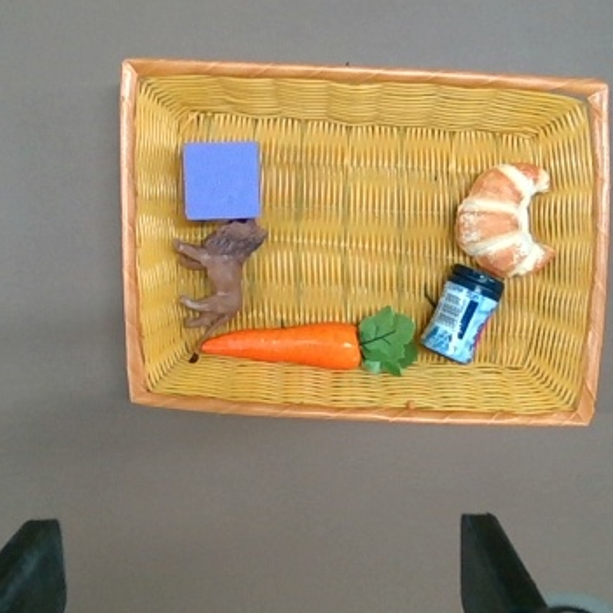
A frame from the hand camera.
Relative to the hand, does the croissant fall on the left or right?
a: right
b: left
a: right
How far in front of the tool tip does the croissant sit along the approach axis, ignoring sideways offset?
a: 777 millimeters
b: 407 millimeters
b: 407 millimeters
